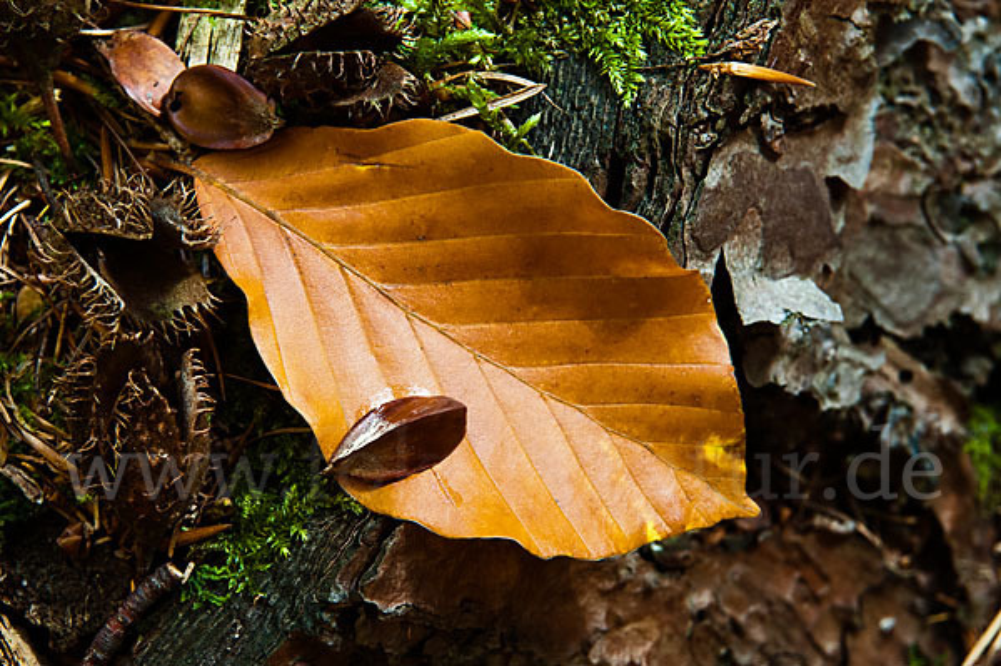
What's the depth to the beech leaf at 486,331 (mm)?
126 millimetres
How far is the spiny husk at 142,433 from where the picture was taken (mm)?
121 millimetres
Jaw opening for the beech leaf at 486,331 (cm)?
4.3 centimetres
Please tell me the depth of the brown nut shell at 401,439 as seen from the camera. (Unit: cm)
11.9 centimetres
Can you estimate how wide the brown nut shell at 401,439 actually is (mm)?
8 millimetres
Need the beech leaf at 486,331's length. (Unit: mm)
72 millimetres
